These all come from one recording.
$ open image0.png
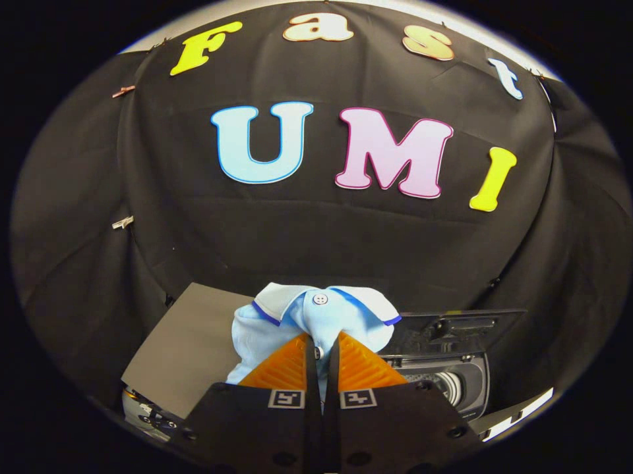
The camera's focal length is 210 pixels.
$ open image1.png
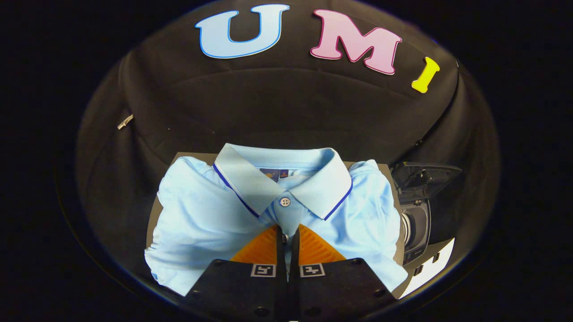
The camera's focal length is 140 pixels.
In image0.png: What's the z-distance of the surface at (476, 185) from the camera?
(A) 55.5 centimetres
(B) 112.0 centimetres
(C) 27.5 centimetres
(A) 55.5 centimetres

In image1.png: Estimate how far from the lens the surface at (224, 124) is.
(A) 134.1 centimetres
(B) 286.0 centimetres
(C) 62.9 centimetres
(C) 62.9 centimetres

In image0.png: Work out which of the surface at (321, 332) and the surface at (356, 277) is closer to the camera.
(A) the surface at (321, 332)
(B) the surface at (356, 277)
(A) the surface at (321, 332)

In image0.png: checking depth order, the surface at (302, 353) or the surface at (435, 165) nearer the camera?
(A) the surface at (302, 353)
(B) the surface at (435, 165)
(A) the surface at (302, 353)

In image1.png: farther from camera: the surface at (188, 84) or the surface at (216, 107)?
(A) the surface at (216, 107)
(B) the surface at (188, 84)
(A) the surface at (216, 107)

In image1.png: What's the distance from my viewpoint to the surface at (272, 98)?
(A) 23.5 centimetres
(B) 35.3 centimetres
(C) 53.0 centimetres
(C) 53.0 centimetres

